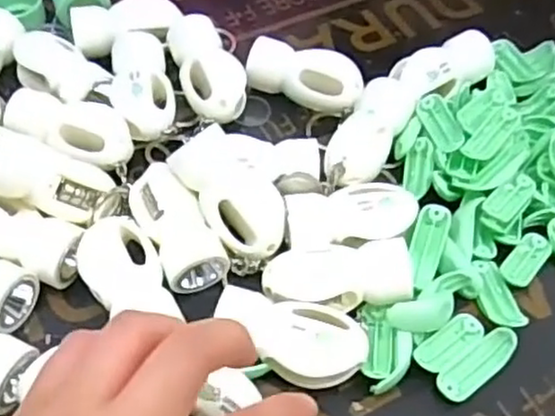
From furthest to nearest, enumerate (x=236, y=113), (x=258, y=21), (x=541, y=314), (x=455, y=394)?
(x=258, y=21) > (x=236, y=113) > (x=541, y=314) > (x=455, y=394)

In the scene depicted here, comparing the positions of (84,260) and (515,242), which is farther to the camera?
(515,242)

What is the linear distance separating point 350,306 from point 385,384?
0.125 feet

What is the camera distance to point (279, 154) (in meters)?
0.36

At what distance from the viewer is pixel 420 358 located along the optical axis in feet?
1.02

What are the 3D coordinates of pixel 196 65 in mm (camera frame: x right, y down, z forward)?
(-45, -79, 392)

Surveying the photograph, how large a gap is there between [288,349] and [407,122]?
0.509 ft

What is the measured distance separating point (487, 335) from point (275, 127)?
0.17m

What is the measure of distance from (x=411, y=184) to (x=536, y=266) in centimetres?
7.6

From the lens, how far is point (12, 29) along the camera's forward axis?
1.332 ft

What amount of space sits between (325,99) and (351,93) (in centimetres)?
1.5

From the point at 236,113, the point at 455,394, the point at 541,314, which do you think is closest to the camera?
the point at 455,394

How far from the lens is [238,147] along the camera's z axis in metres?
0.35

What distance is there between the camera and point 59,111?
370 millimetres

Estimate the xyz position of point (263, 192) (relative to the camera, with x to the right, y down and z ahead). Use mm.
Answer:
(-7, -7, 335)

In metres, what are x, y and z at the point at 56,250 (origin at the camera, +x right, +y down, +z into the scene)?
(-0.100, 0.019, 0.314)

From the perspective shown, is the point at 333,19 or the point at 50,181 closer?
the point at 50,181

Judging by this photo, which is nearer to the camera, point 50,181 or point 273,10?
point 50,181

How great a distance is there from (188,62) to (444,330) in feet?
0.66

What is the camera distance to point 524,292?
1.131ft

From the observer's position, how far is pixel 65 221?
1.066 feet

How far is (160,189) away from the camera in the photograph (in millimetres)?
331

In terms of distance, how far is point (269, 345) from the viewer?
29.4cm
